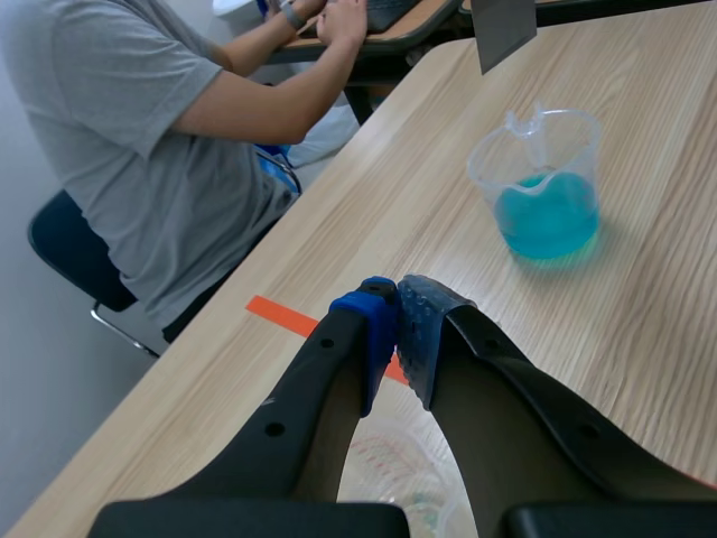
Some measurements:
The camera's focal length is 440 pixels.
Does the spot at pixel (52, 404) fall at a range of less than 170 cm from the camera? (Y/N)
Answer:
Y
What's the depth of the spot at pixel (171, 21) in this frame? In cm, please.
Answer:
I'd say 76.6 cm.
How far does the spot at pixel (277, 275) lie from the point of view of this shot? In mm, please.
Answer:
The depth is 493 mm.
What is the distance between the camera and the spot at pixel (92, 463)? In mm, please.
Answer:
Approximately 421 mm.
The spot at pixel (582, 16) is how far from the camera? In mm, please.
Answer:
614 mm, roughly.
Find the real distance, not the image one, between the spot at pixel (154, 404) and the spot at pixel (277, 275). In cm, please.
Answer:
My estimate is 18.2 cm.
